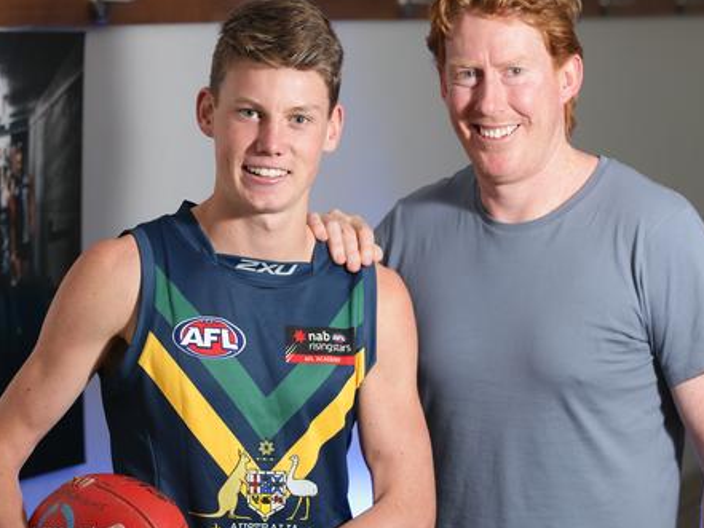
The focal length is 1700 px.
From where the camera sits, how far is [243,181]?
227cm

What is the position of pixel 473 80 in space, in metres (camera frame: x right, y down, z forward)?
(0.18, -0.27, 2.51)

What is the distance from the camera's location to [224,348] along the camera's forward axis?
2280 mm

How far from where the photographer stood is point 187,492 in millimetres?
2297

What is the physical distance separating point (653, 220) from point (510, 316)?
25 centimetres

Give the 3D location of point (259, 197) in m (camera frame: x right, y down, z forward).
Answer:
(-0.12, -0.09, 2.26)

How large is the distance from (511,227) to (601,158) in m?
0.19

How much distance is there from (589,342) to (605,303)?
6 centimetres

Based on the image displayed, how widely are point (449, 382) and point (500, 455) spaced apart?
13cm

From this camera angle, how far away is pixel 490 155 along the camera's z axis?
8.16 feet

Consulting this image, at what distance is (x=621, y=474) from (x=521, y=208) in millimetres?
422

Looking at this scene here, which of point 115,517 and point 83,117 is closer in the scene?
point 115,517

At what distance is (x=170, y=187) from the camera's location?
362cm

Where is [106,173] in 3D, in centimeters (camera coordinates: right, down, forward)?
(-50, -18, 343)

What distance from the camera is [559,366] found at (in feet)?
8.04

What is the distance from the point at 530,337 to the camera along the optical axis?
247 cm

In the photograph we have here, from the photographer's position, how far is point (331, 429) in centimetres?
231

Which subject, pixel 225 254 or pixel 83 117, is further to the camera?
pixel 83 117

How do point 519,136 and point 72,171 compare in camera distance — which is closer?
point 519,136

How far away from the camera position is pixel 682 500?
233 inches

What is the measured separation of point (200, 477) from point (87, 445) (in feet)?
4.03
